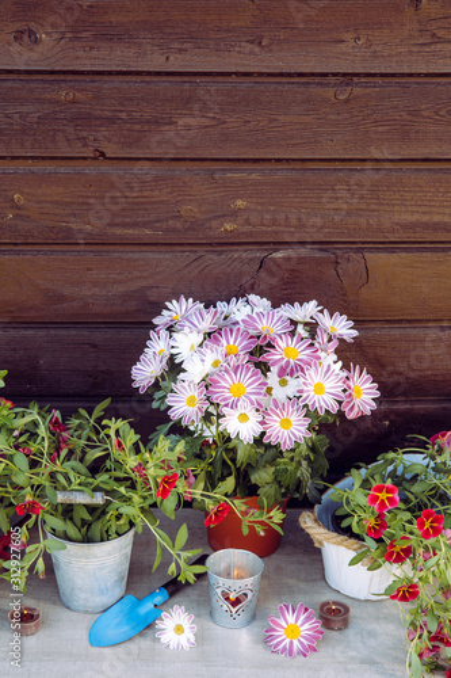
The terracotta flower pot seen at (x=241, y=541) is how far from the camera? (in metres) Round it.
1.3 m.
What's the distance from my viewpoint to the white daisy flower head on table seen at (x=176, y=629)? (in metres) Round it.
1.2 m.
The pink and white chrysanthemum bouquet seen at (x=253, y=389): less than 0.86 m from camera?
No.
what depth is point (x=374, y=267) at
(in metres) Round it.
1.4 m.
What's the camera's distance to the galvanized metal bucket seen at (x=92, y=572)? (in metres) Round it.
1.2 m.
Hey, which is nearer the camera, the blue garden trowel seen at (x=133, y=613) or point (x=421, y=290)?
The blue garden trowel seen at (x=133, y=613).
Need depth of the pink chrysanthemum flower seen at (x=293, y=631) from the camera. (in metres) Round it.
1.2 m.
